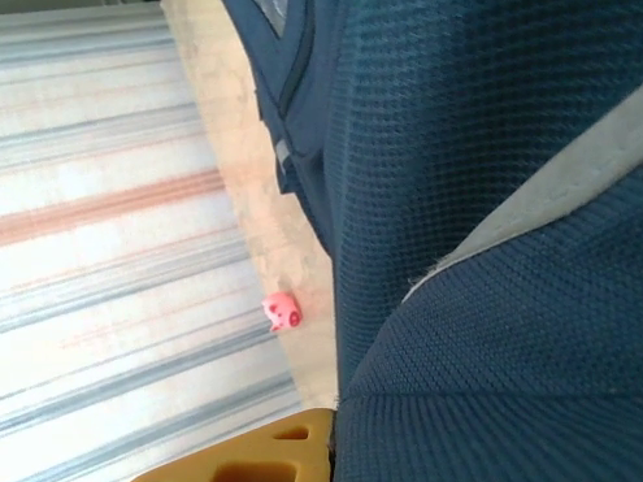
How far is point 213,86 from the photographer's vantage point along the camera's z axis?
58.3 cm

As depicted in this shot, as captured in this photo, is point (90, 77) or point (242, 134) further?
point (90, 77)

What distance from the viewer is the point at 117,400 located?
61.9 cm

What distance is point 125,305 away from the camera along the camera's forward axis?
25.41 inches

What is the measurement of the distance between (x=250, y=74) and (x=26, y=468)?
49.7cm

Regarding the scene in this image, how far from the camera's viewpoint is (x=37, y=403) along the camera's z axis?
59.4 cm

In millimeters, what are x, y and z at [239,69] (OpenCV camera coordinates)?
(-75, -159, 477)

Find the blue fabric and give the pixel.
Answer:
(538,325)

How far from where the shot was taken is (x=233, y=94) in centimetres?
51.7

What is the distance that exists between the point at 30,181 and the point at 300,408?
44.8cm

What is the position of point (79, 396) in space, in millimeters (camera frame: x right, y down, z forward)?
(-284, 184, 609)

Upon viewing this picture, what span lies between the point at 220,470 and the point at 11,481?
64.4cm

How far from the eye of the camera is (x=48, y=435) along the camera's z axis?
590mm

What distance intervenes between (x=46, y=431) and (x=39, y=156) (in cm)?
33.3

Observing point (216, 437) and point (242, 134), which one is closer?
point (242, 134)

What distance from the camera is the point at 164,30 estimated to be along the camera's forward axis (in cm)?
73.1

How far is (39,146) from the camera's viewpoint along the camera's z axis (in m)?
0.655
